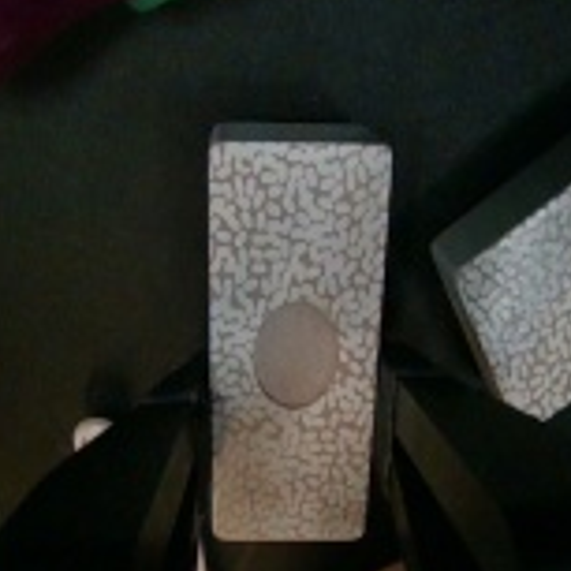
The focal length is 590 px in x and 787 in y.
Looking at this photo, what's the depth of the speckled rice block at column 289, row 330?
A. 12.3 centimeters
B. 17.9 centimeters
A

Looking at this photo, what's the depth of point column 121, row 307?
A. 8.2 centimeters
B. 15.5 centimeters
B

Looking at this photo, what's the depth of point column 192, row 139?
A. 14.6 centimeters
B. 6.8 centimeters
C. 31.0 centimeters
D. 66.2 centimeters
A

Looking at this photo, what's the depth of point column 222, row 501?
A. 13.1 centimeters
B. 26.1 centimeters
C. 6.6 centimeters
A

Looking at this photo, what's the depth of point column 83, row 113?
A. 7.8 centimeters
B. 14.4 centimeters
B

